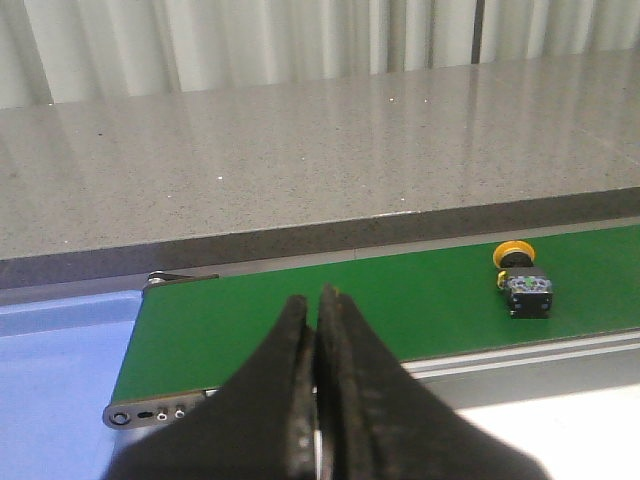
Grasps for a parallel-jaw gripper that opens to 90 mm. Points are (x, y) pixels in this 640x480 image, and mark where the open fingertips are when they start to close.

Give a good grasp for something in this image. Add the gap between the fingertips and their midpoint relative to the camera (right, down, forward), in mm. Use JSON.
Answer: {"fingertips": [[477, 284], [560, 282]], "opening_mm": 76, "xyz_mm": [188, 62, 468]}

